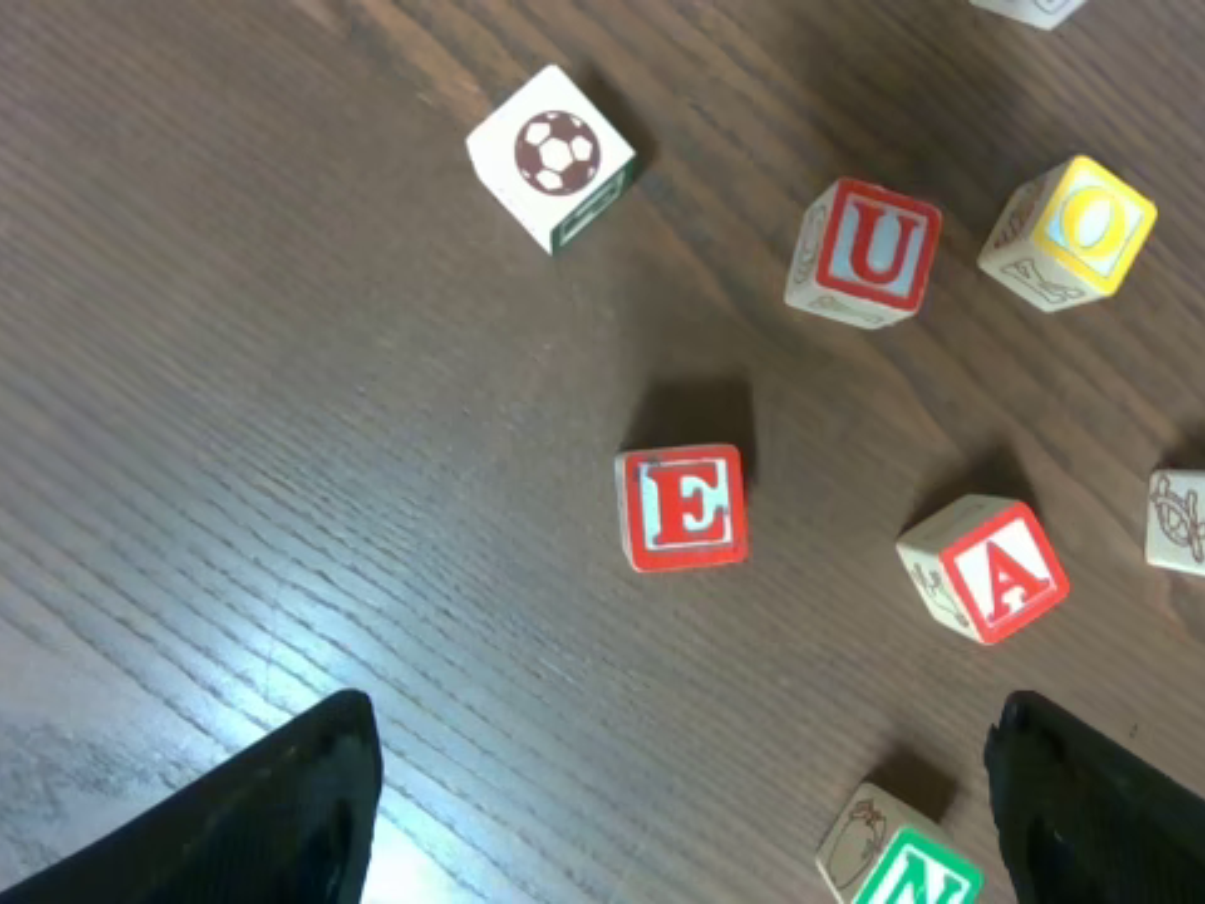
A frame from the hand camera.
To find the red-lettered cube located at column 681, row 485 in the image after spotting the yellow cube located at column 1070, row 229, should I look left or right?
left
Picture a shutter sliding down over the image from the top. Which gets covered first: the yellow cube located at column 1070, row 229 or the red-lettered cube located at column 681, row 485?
the yellow cube
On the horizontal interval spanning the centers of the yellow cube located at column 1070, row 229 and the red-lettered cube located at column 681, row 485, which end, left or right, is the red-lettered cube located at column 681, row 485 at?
left
